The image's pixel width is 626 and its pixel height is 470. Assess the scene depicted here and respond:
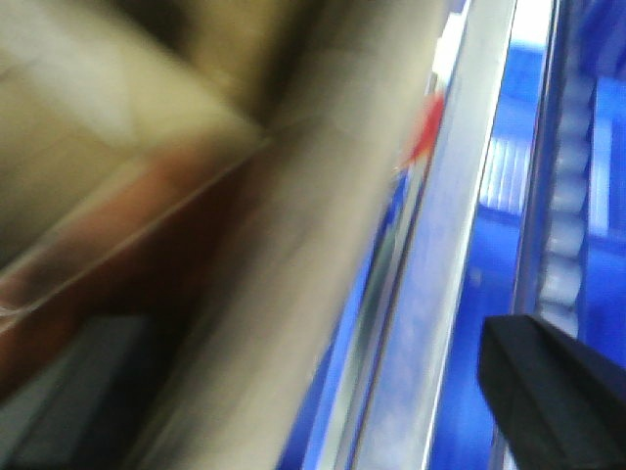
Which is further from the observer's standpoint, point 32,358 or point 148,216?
point 148,216

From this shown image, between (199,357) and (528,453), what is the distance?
0.066 meters

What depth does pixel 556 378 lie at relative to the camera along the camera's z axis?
0.090 metres

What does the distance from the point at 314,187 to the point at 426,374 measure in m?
0.171

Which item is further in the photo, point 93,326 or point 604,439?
point 93,326

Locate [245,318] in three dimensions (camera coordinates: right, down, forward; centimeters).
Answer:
(-1.5, 2.2, 10.7)

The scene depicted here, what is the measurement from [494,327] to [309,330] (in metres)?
0.040

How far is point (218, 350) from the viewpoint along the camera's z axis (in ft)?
0.340

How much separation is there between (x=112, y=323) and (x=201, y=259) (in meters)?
0.110

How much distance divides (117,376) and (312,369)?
42 millimetres

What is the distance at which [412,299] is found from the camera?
0.884 ft

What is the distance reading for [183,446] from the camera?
9.3 cm

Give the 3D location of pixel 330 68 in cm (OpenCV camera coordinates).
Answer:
(0.5, -4.5, 14.2)

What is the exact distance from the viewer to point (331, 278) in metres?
0.113

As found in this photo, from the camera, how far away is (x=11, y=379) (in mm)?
172

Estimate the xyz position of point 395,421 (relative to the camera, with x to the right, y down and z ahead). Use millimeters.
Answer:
(41, 100, 240)

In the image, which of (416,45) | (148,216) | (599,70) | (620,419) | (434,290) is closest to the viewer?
(620,419)

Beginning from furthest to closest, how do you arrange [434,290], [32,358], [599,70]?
[599,70] → [434,290] → [32,358]

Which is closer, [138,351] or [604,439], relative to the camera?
[604,439]

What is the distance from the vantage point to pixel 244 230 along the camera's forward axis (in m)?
0.123

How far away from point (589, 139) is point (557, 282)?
0.134 m

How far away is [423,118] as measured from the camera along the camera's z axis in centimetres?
33.4

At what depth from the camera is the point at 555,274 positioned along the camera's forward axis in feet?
1.066
